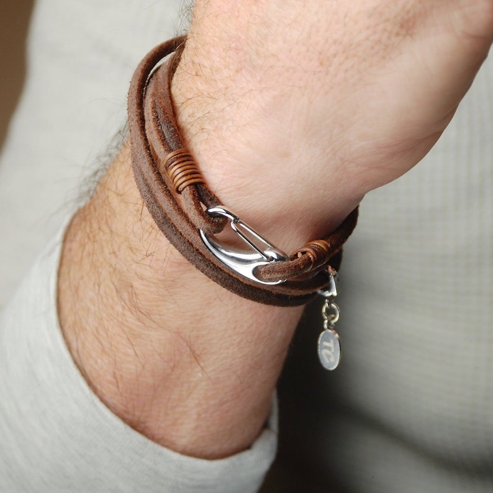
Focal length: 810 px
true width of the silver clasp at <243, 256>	0.012 meters
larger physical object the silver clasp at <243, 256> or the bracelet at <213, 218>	the bracelet
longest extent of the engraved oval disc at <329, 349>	0.011 meters
